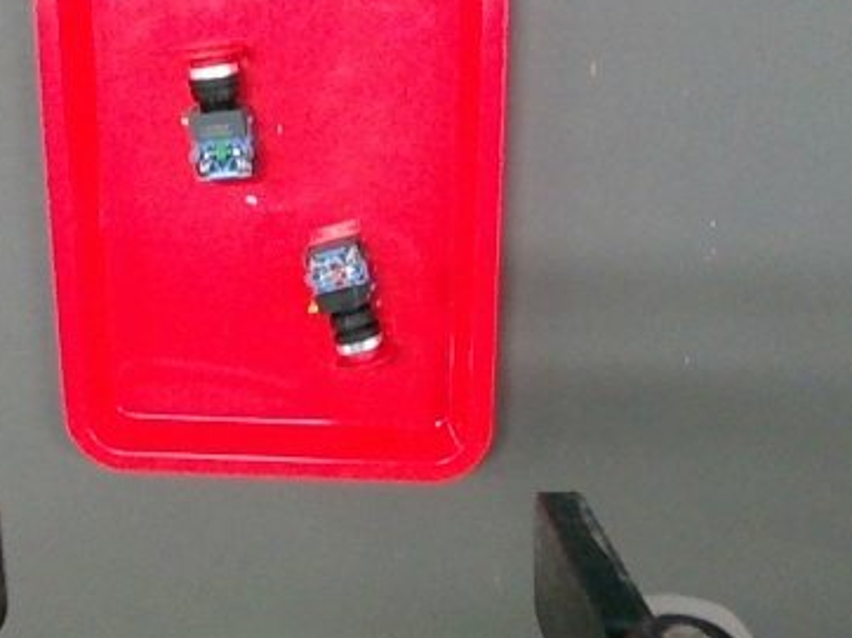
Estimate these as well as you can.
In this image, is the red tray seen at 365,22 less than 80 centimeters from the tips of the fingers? Yes
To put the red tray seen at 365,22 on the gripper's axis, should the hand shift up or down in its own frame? Up
